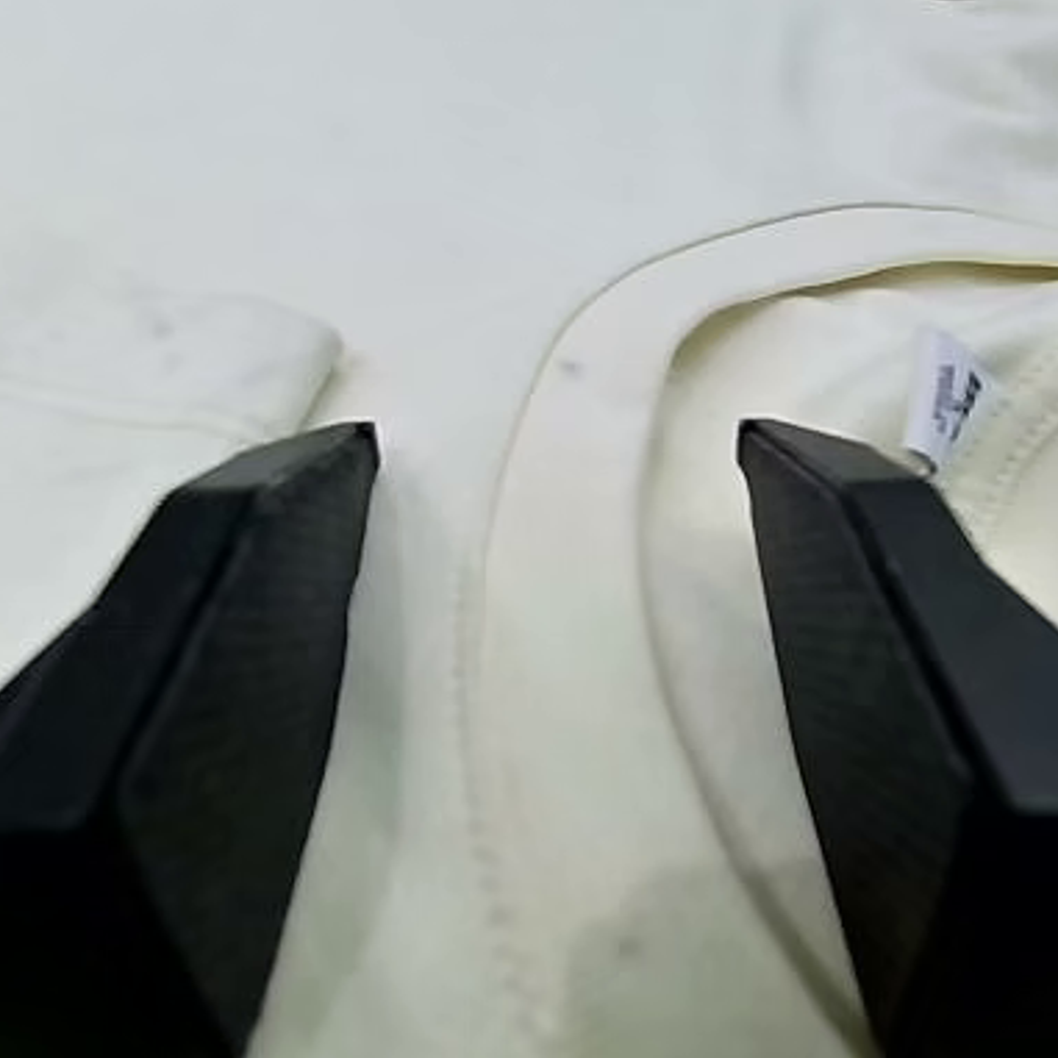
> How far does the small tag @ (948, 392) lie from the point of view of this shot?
about 0.118m
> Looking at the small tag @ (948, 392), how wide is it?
about 0.010m
